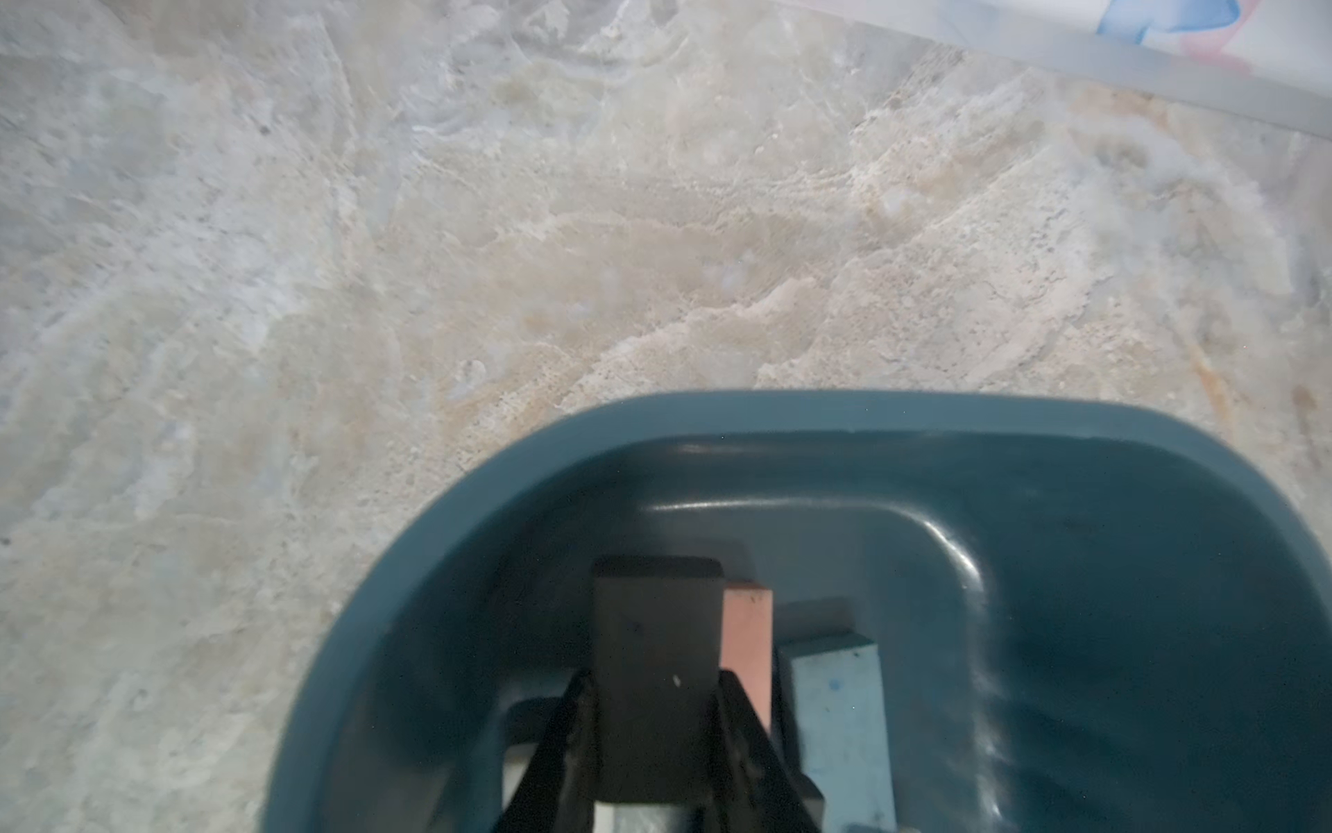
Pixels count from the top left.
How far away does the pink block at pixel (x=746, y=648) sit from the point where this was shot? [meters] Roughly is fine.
about 0.11m

